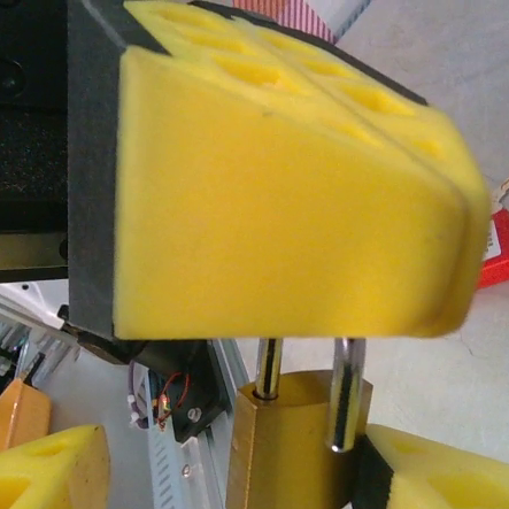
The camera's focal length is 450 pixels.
1. Applying a synthetic depth-of-field filter focused right near the lens, which would lose less detail, the red tag near (x=504, y=253) or the brass padlock near (x=285, y=464)?
The brass padlock.
2. Would a rightward swipe starting at the red tag near (x=504, y=253), as seen by the camera, head toward the brass padlock near (x=285, y=464)?
No.
3. Should a gripper that must stay clear of the brass padlock near (x=285, y=464) avoid moving right from the red tag near (x=504, y=253), as seen by the camera?
No.
4. If pixels are streamed from the bottom row upward, does the brass padlock near (x=285, y=464) arrive before the red tag near (x=504, y=253)?
Yes.
